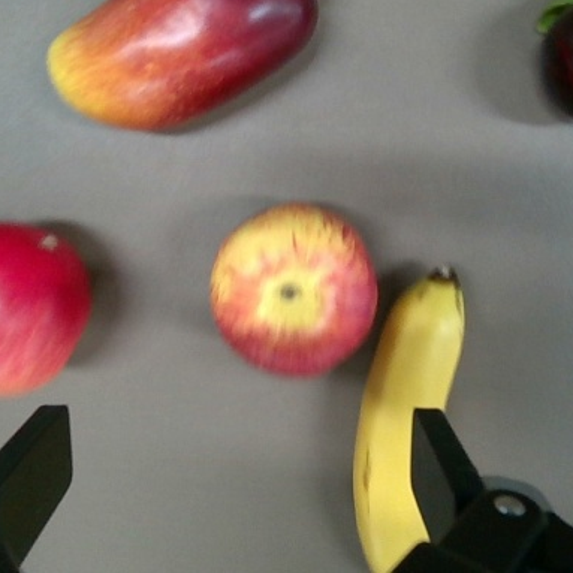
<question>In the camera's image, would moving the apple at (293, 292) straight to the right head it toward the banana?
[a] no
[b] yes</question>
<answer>b</answer>
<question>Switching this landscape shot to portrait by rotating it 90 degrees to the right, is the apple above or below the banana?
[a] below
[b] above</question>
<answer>b</answer>
